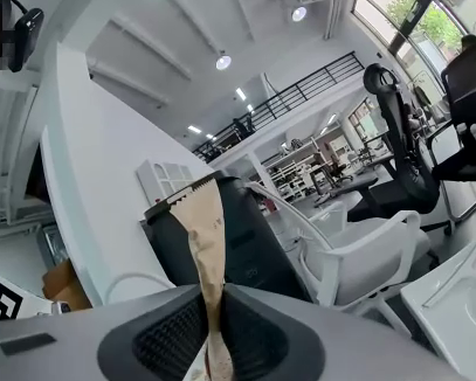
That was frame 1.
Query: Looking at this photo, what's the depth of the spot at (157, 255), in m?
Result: 0.80
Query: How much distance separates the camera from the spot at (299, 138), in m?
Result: 5.72
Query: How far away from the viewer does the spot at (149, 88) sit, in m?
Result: 4.49
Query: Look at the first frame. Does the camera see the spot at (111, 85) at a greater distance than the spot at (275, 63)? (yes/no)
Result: No.
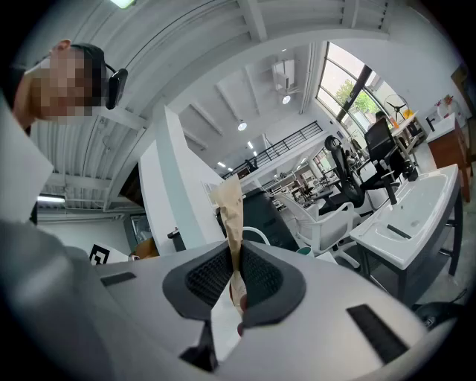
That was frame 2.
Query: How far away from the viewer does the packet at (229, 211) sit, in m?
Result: 0.10
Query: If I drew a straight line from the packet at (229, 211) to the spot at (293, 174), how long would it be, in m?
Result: 5.86
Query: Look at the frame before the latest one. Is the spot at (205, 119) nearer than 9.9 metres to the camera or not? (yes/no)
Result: Yes.
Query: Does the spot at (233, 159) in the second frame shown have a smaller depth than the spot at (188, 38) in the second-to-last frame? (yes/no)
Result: No.
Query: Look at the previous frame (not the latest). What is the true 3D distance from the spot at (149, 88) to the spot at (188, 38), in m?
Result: 1.81
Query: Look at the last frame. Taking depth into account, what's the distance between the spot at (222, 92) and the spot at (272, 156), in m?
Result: 3.80
